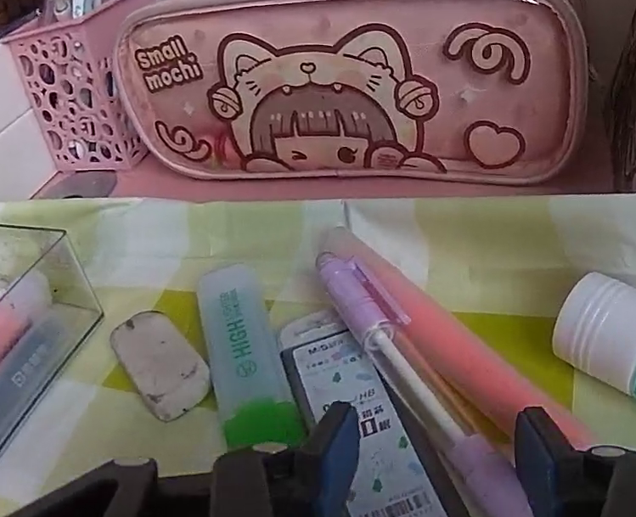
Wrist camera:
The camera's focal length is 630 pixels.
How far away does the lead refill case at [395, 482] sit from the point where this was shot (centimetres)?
16.5 cm

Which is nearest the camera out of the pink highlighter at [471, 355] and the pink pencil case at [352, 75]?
The pink highlighter

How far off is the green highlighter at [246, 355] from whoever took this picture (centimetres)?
20.8 cm

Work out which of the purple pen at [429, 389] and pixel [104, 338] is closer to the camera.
The purple pen at [429, 389]

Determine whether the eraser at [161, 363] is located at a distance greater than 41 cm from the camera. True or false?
False

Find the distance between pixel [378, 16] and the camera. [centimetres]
24.4 cm

